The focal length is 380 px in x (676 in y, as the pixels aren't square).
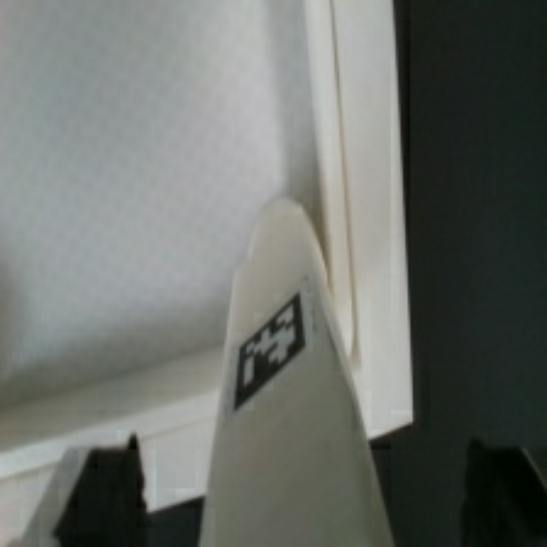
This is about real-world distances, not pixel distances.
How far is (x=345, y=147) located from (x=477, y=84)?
0.229 feet

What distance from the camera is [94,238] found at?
0.177m

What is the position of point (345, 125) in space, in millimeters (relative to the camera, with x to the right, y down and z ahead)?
(26, -31, 147)

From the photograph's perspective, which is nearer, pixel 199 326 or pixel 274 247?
pixel 274 247

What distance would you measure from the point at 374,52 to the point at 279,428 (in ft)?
0.312

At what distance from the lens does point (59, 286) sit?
0.594ft

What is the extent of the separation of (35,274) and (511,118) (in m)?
0.222

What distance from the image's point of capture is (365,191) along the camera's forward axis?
5.97 inches

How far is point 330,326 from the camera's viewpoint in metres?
0.098

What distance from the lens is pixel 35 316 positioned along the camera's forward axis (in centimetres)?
18.3

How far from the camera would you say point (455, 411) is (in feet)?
0.662

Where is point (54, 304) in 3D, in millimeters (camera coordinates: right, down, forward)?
(-105, 9, 182)

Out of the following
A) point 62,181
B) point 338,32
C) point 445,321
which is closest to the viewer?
point 338,32

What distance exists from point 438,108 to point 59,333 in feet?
0.609

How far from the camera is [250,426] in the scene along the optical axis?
8.7 centimetres

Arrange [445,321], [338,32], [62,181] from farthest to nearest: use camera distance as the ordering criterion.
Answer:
[445,321] → [62,181] → [338,32]

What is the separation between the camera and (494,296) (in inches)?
7.52

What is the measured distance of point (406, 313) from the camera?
0.529 feet

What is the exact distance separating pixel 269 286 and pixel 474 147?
11.1 cm

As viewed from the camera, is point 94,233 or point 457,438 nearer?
point 94,233

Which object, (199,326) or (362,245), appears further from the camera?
(199,326)

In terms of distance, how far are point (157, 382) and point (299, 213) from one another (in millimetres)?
82

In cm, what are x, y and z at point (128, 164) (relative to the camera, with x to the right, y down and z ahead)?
(-6.6, -2.6, 17.2)
